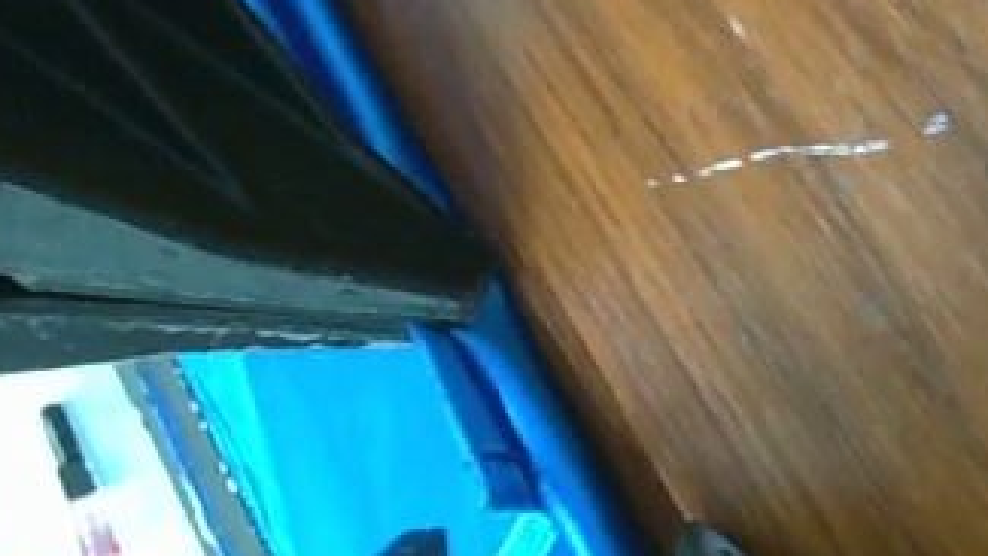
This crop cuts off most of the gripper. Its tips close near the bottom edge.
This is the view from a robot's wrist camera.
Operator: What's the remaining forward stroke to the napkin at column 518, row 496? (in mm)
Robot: 13
